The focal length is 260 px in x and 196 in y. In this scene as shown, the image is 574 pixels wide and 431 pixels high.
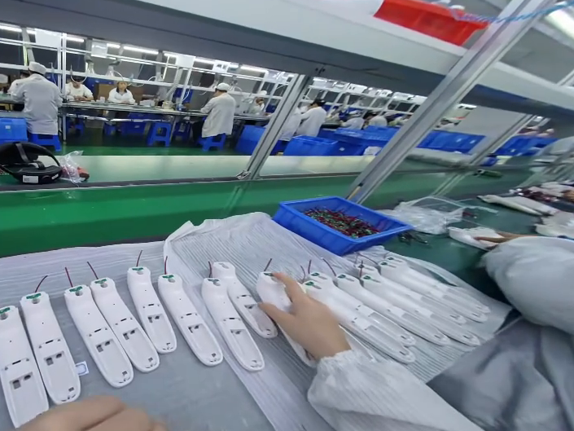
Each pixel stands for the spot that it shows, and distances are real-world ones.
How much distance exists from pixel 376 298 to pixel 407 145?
491 millimetres

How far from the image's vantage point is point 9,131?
4.966 ft

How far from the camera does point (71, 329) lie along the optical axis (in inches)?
9.56

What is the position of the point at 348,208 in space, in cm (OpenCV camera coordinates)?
(13.7, -2.5, 88.4)

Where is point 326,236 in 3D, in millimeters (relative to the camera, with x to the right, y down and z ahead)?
(70, 55, 674)

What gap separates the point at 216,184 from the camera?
0.991 metres

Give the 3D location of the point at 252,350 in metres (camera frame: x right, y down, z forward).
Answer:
(-0.036, 0.216, 0.353)

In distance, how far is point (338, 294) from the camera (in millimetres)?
529

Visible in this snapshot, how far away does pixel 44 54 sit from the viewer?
209.0 centimetres

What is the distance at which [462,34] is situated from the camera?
76.0 cm

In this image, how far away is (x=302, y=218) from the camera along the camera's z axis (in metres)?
0.688

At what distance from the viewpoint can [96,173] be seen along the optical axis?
3.564 metres

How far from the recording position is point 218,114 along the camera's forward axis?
4.088 meters

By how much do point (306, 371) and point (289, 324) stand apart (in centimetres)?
6.8
